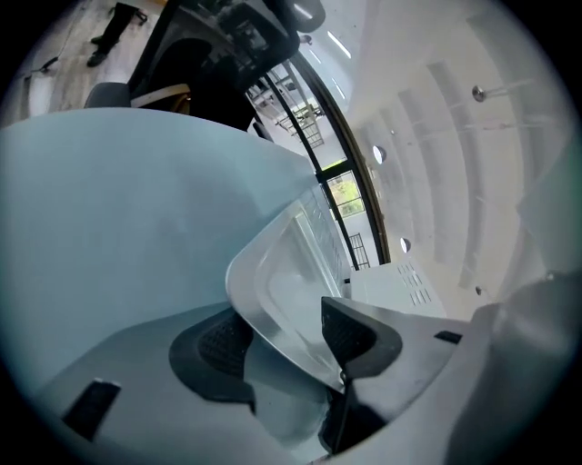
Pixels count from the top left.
the surface at (263, 154) vs the tray near (291, 272) depth delta ... 8 centimetres
the surface at (265, 153) vs the surface at (181, 125) depth delta ... 15 centimetres
the surface at (335, 110) vs the surface at (363, 299) depth delta ... 17 centimetres
the surface at (410, 281) vs the surface at (234, 220) depth delta ... 21 centimetres
dist the tray near (291, 272) to the surface at (263, 154) ... 21 centimetres
